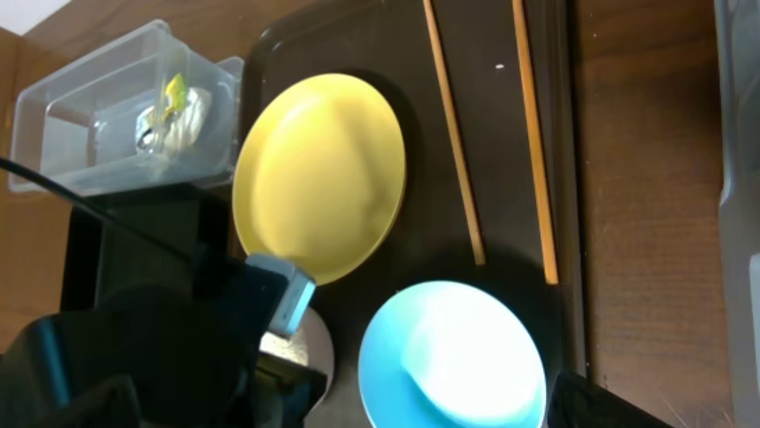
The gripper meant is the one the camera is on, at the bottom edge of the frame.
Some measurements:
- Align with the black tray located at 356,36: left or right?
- right
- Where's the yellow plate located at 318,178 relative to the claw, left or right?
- left
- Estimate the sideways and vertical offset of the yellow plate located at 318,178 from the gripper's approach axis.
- 16 mm to the left, 40 mm down
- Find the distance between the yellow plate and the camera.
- around 403 mm
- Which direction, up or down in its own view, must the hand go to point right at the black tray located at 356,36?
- up
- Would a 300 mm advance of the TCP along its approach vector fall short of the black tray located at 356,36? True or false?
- true
